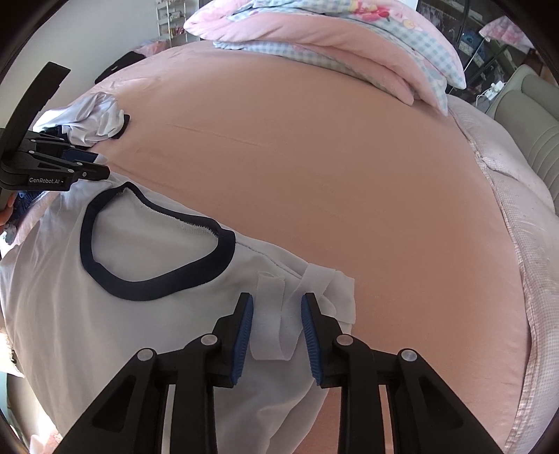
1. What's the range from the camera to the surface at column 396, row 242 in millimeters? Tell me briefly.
189 mm, roughly.
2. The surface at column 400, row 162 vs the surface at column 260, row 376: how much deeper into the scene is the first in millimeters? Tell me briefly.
About 158 mm further away.
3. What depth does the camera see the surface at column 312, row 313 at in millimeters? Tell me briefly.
96 mm from the camera.
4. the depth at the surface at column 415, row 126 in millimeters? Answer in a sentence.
The depth is 346 mm.
